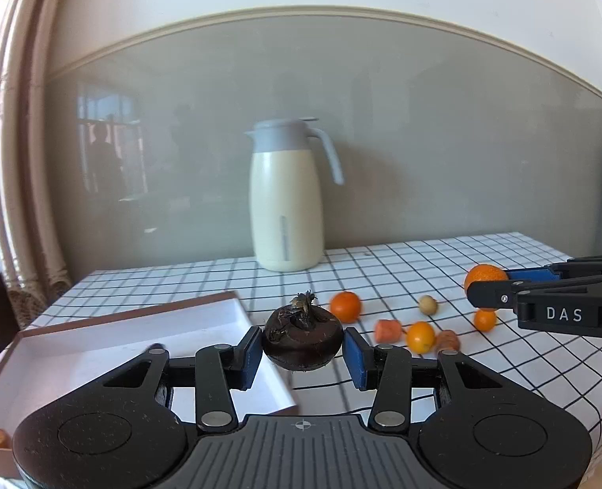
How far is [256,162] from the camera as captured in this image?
20.19 inches

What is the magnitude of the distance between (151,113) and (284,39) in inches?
13.36

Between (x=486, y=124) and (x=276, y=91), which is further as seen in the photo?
(x=486, y=124)

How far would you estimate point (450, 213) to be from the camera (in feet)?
2.224

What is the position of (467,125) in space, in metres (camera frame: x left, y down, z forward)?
(-0.419, -0.310, 0.621)

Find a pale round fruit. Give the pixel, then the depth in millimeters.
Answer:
(428, 305), 357 millimeters

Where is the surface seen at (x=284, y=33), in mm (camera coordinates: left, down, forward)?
(39, -475, 539)

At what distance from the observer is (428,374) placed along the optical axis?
0.285ft

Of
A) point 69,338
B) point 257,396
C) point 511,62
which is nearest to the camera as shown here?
point 257,396

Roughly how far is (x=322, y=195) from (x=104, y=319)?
492mm

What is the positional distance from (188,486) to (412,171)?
0.704 metres

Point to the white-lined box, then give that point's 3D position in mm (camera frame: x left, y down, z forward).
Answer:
(106, 341), at (257, 124, 311)

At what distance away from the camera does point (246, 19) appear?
0.521 m

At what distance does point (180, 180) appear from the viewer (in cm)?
60.9

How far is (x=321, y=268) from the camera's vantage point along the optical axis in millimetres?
554

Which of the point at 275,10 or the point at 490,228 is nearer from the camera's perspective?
the point at 275,10

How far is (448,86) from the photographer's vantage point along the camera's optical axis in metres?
0.592

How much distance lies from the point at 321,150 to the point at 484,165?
1.448 feet

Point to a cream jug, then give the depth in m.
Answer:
(288, 199), 0.506 m

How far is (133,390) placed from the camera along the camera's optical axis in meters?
0.064
